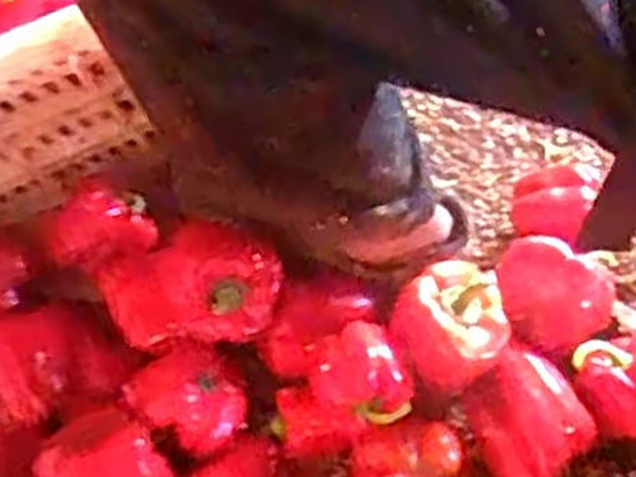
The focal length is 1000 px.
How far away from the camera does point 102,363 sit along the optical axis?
0.775 meters

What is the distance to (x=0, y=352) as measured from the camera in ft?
2.485

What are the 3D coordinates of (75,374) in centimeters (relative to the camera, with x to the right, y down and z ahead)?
(-18.0, 10.1, 76.7)

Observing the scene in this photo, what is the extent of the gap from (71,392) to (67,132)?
196 mm

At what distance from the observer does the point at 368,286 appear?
790 millimetres

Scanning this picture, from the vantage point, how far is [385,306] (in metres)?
0.794

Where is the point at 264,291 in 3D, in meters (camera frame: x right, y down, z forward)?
(-0.039, 0.039, 0.738)

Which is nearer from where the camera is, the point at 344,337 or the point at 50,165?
the point at 344,337

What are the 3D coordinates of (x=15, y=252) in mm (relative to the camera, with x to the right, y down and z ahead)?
(-244, 11, 838)

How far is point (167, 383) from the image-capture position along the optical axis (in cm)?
73.8

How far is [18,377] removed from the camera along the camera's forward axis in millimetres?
756

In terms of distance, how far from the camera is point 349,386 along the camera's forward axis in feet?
2.367

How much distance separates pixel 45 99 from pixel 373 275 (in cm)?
27.4

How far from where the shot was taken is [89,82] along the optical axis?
71.0 cm

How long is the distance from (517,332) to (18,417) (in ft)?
1.222

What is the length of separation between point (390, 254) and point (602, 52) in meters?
0.333

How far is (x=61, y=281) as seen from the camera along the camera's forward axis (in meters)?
0.847

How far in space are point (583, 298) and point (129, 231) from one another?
1.216 feet

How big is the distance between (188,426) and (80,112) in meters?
0.248

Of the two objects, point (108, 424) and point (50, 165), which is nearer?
point (108, 424)
